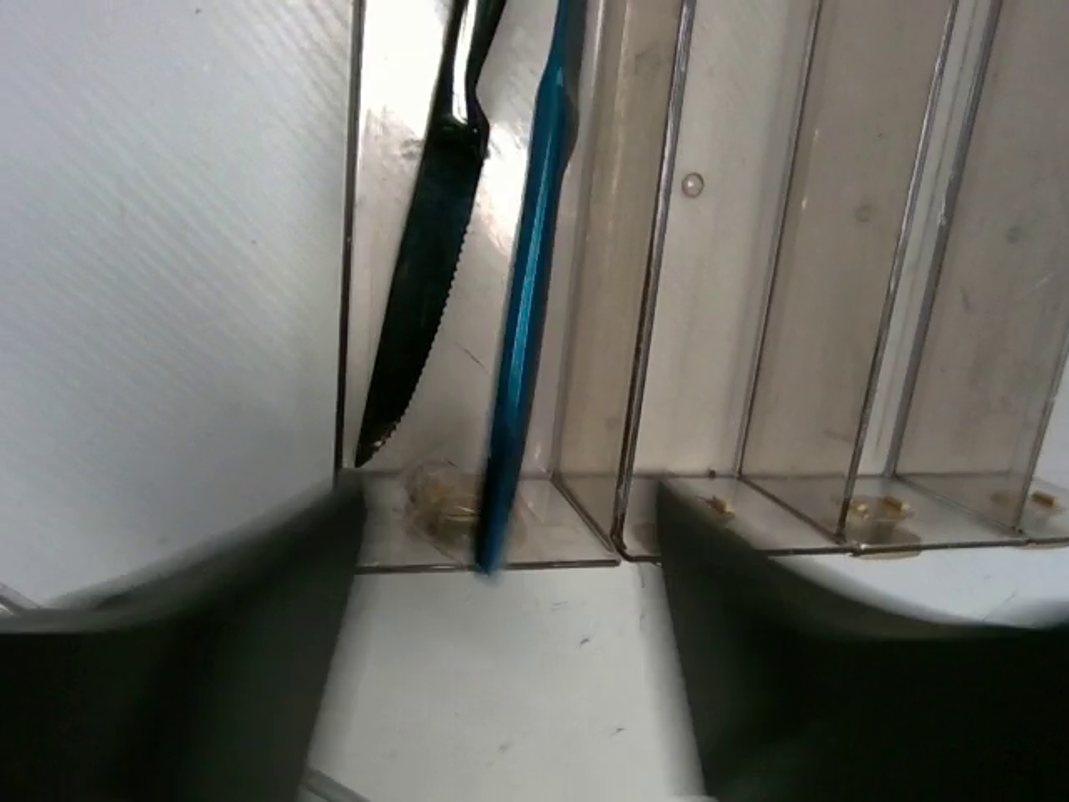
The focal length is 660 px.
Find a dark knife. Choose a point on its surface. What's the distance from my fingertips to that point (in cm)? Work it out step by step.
Where the fingertips would meet: pixel (507, 484), depth ≈ 14.9 cm
Dark knife: pixel (458, 126), depth ≈ 20.2 cm
Ahead = object depth - fingertip depth = 20.2 - 14.9 = 5.3 cm
Right of the fingertips ≈ -1.7 cm
Down from the fingertips ≈ -10.5 cm
Total distance = √(ahead² + right² + down²) = √(5.3² + (-1.7)² + (-10.5)²) = 11.9 cm
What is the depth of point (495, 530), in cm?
19.1
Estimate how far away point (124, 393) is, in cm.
19.9
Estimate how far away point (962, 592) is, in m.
0.326
